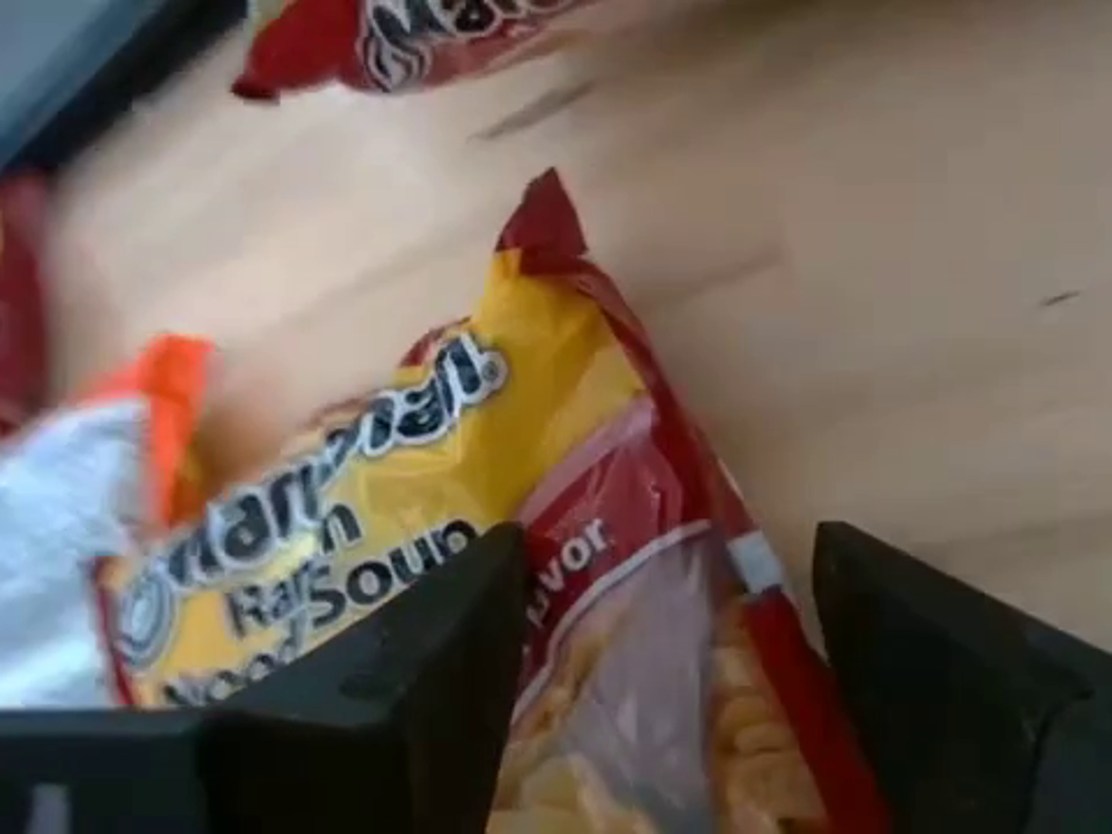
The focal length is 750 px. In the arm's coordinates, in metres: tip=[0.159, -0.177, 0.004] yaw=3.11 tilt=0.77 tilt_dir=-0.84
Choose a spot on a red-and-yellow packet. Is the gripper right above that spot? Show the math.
Red-and-yellow packet: at (545, 557)
Spot straight below the gripper: (681, 547)
Offset right in the picture: about -0.013 m
Offset up in the picture: about 0.000 m
Picture right, in the arm's axes = (cos(yaw), sin(yaw)) = (cos(3.11), sin(3.11)) = (-1.000, 0.032)
Picture up, in the arm's axes = (-sin(yaw), cos(yaw)) = (-0.032, -1.000)
Move = offset right * picture right + offset up * picture up = -0.013 * (-1.000, 0.032) + 0.000 * (-0.032, -1.000) = (0.013, 0.000) m
New position = tip + move = (0.159, -0.177) + (0.013, 0.000) = (0.172, -0.177) m
Distance to move = sqrt(0.013^2 + 0.000^2) = 0.013 m
Lined up (within 0.02 m)? 0.013 < 0.02, so yes
